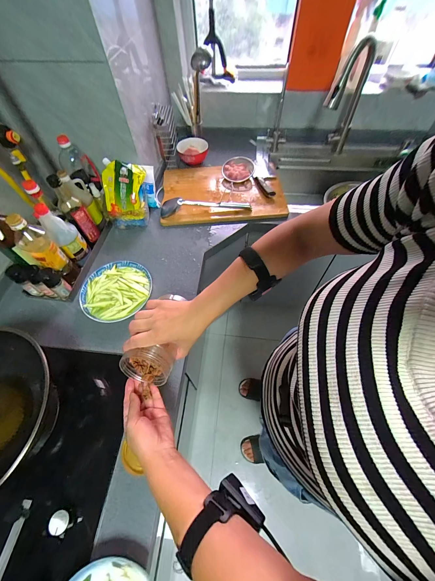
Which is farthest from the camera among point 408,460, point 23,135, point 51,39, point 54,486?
point 23,135

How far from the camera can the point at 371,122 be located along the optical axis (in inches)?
43.40

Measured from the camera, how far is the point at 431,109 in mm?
1056

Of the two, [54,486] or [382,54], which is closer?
[54,486]

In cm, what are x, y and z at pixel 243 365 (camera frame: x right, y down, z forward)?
(15.0, 43.9, 140.2)

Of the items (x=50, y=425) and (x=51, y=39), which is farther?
(x=51, y=39)

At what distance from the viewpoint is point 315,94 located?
108.8cm

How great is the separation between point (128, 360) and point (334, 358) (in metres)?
0.367

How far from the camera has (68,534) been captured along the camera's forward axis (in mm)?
458

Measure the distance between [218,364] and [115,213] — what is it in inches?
37.65

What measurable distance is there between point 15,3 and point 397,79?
137.4 centimetres

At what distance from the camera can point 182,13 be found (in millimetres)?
894

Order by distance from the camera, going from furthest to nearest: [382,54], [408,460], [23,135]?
[382,54] → [23,135] → [408,460]

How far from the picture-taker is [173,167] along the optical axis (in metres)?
1.051

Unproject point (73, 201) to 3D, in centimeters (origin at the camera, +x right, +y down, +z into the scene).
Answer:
(-42.9, -26.6, 71.4)

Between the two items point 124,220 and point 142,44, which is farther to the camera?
point 142,44

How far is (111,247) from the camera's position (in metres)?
0.817

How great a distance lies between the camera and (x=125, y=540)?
1.493 feet

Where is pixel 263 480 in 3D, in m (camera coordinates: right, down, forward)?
(0.207, 0.863, 1.088)

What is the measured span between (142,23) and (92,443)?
1.374 meters

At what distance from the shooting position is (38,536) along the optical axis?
1.462ft

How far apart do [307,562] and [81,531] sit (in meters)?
0.895

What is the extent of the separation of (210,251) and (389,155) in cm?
100.3
